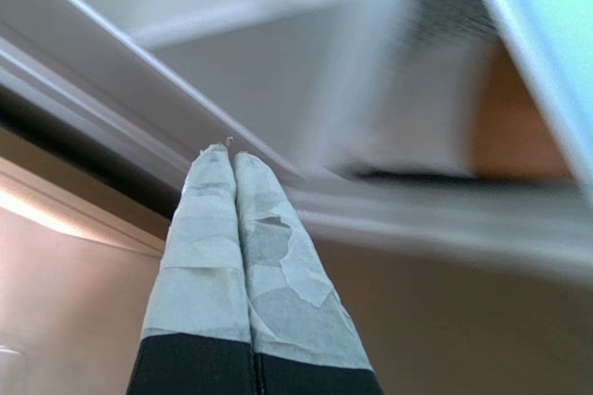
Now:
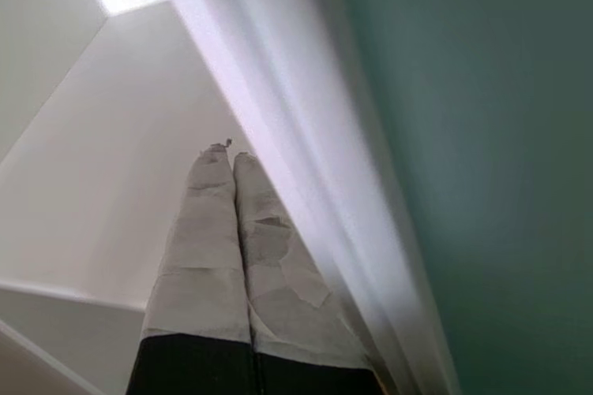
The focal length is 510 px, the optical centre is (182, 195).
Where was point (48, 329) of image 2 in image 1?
[233, 97]
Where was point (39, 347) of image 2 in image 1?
[227, 111]
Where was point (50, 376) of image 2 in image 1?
[238, 138]
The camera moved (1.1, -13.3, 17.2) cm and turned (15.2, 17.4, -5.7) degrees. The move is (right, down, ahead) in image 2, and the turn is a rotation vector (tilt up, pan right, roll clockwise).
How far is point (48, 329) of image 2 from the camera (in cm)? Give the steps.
Match in image 1: (233, 97)
Lens distortion: small
With the camera's turn undone = (233, 97) rotated by (-15.2, -17.4, 5.7) degrees = (79, 232)
Shift in y = 232 - 329 = -97 px
Pixels from centre = 232 - 195 = 37 px
Depth = (focal length × move down - pixels from centre × move ahead) / shift = (510 × (-13.3) - 37 × 17.2) / (-97) = (-6783 - 636.4) / (-97) = -7419.4 / (-97) = 76.5 cm
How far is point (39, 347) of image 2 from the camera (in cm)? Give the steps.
Match in image 1: (227, 111)
Lens distortion: small
With the camera's turn undone = (227, 111) rotated by (-15.2, -17.4, 5.7) degrees = (71, 245)
Shift in y = 245 - 347 = -102 px
Pixels from centre = 245 - 195 = 50 px
Depth = (focal length × move down - pixels from centre × move ahead) / shift = (510 × (-13.3) - 50 × 17.2) / (-102) = (-6783 - 860) / (-102) = -7643 / (-102) = 74.9 cm
